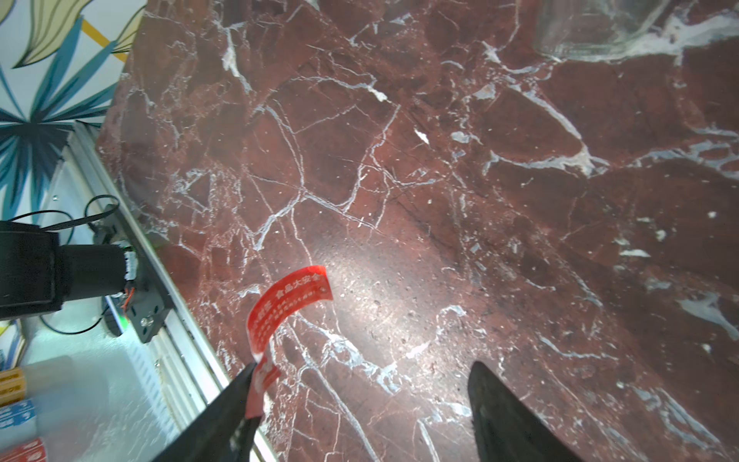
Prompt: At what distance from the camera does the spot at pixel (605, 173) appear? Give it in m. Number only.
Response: 0.153

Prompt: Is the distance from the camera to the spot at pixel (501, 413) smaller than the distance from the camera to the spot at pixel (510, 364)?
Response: yes

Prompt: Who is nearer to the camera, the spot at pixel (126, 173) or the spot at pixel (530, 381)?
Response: spot at pixel (530, 381)

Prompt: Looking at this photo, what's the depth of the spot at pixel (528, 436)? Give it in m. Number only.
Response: 0.063

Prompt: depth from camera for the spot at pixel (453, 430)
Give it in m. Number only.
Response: 0.183

